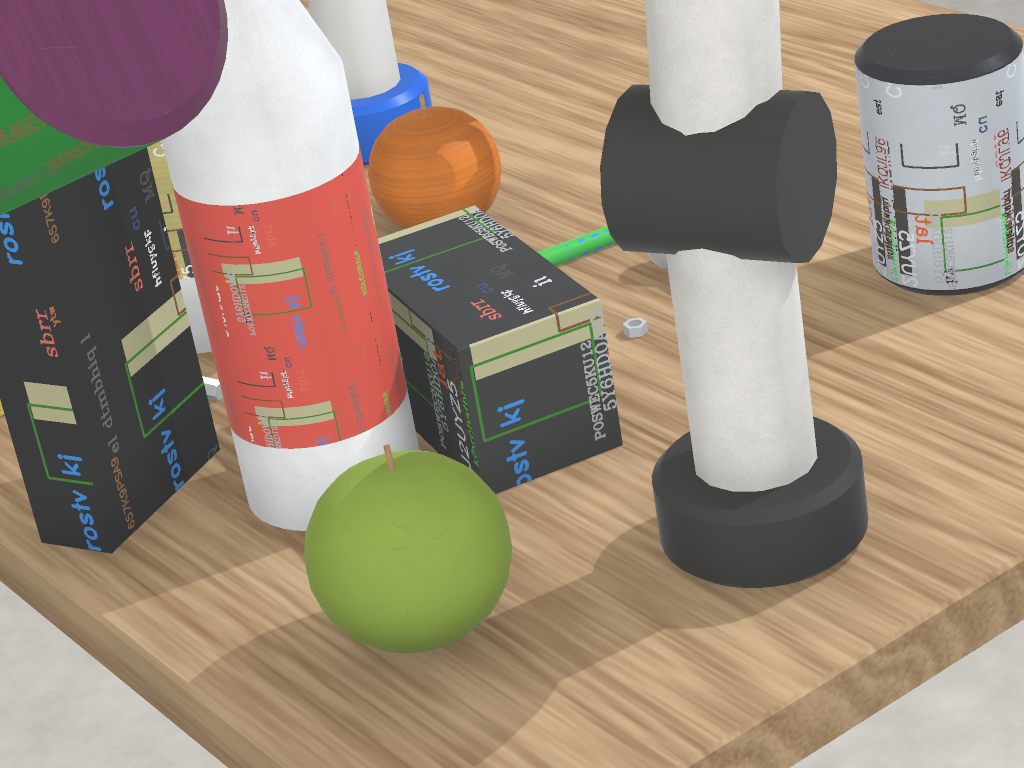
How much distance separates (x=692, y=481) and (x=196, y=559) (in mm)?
215

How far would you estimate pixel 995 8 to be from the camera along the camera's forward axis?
3.974 m

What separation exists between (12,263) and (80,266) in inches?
1.25

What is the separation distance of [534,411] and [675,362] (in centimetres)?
10.8

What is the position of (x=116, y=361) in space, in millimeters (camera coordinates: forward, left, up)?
(1028, 164, 9)

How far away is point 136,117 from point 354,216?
0.513m

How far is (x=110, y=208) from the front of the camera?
101.4 centimetres

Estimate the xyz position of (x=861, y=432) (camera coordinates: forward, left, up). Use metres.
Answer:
(1.033, -0.145, -0.020)

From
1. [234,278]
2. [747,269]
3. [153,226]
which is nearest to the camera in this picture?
[747,269]

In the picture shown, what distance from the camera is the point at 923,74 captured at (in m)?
1.075

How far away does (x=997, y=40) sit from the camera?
1092 millimetres

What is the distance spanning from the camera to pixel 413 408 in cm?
108.1

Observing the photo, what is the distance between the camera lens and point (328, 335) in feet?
3.248

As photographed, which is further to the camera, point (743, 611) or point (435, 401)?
point (435, 401)

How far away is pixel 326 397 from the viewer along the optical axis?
1.001 metres

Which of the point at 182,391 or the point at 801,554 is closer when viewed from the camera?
the point at 801,554

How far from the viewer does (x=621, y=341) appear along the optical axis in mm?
1136
